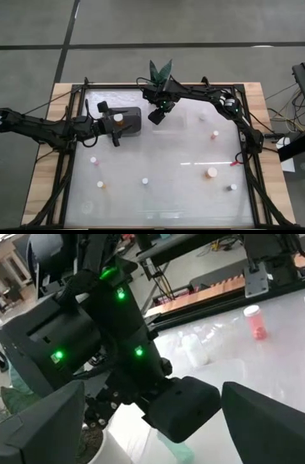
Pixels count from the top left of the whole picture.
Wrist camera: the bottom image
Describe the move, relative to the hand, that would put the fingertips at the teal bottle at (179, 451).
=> 5.5 cm right, 20.1 cm down, 19.5 cm forward.
